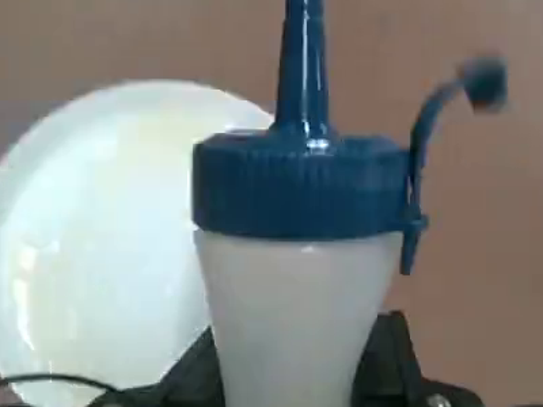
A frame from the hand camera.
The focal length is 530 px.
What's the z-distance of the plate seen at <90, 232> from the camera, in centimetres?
26.9 centimetres
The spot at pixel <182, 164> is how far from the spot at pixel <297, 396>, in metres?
0.199 metres
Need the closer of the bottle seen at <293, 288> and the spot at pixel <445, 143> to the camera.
The bottle seen at <293, 288>
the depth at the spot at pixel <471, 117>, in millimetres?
395 millimetres
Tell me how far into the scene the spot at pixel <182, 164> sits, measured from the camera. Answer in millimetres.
294 millimetres
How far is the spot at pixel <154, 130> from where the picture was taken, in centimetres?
29.2 centimetres
